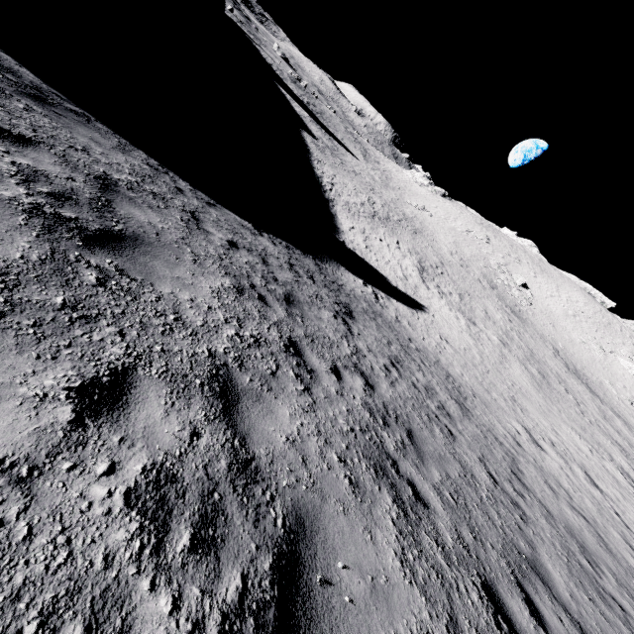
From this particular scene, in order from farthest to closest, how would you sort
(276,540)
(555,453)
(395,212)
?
(395,212)
(555,453)
(276,540)

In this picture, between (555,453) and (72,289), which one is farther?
(555,453)

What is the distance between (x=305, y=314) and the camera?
762 cm

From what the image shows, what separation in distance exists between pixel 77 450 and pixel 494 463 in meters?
9.45

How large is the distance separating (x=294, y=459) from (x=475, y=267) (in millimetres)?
53770

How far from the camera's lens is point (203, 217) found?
778 cm

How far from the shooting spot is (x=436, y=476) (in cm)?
535

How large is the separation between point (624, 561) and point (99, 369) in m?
13.6

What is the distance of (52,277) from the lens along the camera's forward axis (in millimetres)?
2867

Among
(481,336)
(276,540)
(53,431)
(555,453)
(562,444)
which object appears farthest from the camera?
(481,336)

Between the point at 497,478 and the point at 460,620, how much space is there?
5383 mm

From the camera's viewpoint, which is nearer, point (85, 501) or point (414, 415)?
point (85, 501)

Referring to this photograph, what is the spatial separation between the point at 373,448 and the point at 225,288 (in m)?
3.46

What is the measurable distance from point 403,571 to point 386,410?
3273 mm

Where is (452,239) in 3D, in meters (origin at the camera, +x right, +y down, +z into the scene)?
(23.47, -13.50, 55.03)

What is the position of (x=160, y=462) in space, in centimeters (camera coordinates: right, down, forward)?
(-112, 104, 227)

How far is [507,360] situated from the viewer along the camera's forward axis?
25.2 metres

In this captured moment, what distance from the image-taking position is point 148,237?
4809 mm

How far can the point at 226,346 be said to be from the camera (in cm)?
402

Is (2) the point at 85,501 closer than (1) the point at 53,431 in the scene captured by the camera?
Yes

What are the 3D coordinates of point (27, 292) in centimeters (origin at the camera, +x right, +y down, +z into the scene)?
(-235, -20, 257)

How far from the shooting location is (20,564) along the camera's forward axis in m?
1.45

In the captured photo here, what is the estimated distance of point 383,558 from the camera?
9.95ft
